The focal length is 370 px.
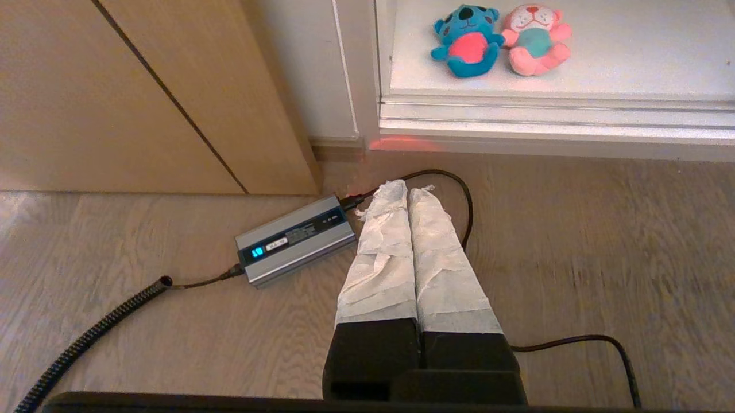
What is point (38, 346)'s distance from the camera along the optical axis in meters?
0.761

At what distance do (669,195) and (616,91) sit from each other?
0.249 m

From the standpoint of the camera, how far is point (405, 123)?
82.5 cm

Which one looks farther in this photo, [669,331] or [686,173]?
[686,173]

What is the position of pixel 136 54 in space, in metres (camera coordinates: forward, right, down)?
(0.474, -0.291, -0.198)

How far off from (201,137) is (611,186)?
0.831 metres

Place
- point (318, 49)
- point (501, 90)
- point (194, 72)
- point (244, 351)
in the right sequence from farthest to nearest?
point (501, 90), point (244, 351), point (318, 49), point (194, 72)

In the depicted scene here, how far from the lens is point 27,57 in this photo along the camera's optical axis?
483 mm

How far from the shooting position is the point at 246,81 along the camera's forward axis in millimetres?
505

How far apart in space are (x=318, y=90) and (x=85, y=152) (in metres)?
0.450

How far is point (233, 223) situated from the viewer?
83.6 cm

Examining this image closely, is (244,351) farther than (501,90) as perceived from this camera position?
No

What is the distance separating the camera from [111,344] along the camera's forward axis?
749 mm

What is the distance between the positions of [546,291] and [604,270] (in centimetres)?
12.7

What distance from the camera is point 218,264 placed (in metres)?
0.798

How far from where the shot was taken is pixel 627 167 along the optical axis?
820 mm

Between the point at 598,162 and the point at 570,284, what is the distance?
301 mm

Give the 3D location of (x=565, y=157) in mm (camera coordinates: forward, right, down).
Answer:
(840, 450, -119)

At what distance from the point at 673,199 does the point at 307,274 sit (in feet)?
2.576

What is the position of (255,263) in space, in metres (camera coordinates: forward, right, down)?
(0.734, -0.217, 0.105)

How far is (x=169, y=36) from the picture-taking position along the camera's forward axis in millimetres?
443

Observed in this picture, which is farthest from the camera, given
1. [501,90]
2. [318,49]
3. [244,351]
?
[501,90]

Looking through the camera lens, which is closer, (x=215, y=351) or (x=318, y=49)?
(x=318, y=49)
